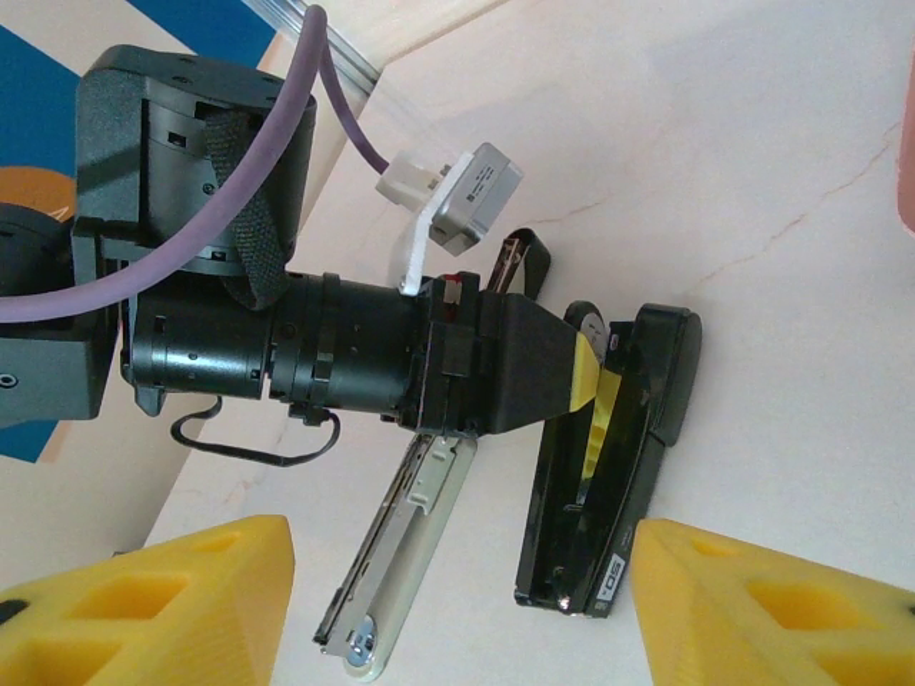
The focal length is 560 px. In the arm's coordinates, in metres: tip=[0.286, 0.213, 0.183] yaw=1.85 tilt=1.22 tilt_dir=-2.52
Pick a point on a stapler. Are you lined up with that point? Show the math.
Stapler: at (615, 458)
Spot straight below the gripper: (785, 651)
Offset right in the image ≈ -0.042 m
Offset up in the image ≈ 0.079 m
Image right, in the arm's axes = (cos(yaw), sin(yaw)) = (cos(1.85), sin(1.85)) = (-0.276, 0.961)
Image up, in the arm's axes = (-sin(yaw), cos(yaw)) = (-0.961, -0.276)
Move = offset right × image right + offset up × image up = -0.042 × (-0.276, 0.961) + 0.079 × (-0.961, -0.276) = (-0.064, -0.062) m
New position = tip + move = (0.286, 0.213) + (-0.064, -0.062) = (0.222, 0.151) m
Distance to move = √((-0.064)² + (-0.062)²) = 0.089 m
Lined up (within 0.02 m)? 0.089 ≥ 0.02, so no
